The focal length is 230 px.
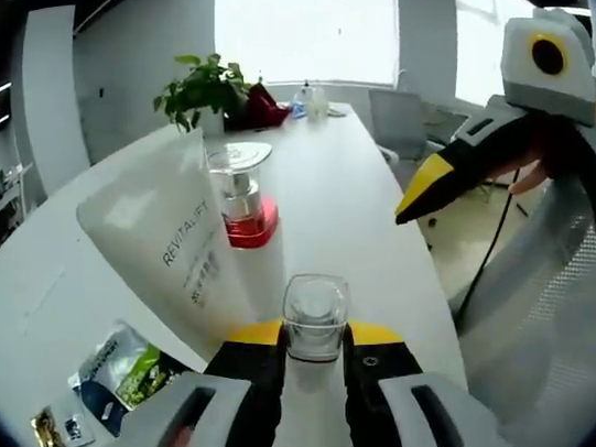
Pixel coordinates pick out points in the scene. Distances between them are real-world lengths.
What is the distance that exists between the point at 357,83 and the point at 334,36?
51.9cm

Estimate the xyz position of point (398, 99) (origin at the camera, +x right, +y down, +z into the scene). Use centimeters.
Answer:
(65.8, -81.1, 127.8)

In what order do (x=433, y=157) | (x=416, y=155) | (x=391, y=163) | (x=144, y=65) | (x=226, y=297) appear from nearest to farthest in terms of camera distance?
(x=226, y=297)
(x=433, y=157)
(x=391, y=163)
(x=416, y=155)
(x=144, y=65)

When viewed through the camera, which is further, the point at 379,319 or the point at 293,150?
the point at 293,150

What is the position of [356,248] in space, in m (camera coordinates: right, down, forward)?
(0.076, 0.032, 0.297)

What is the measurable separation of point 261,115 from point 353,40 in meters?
1.628

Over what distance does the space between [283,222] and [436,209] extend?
24.7 centimetres

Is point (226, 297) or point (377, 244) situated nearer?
point (226, 297)

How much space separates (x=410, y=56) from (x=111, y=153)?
375.5cm

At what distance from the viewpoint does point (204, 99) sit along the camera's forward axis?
680 millimetres

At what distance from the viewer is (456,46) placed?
1385mm

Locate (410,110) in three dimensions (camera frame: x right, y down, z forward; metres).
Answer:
(0.757, -0.757, 1.311)

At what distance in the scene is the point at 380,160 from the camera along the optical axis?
55.9cm

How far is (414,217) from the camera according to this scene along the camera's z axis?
12.5cm

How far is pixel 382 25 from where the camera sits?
1490 mm

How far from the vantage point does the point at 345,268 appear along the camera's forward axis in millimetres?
270

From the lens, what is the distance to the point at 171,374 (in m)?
0.156

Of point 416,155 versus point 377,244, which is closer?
point 377,244

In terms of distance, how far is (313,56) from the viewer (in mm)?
1785

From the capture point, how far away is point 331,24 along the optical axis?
156.8 cm

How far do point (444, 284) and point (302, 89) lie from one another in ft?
4.718

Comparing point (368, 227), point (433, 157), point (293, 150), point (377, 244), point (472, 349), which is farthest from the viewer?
point (293, 150)

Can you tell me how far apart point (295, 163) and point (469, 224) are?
176.1cm
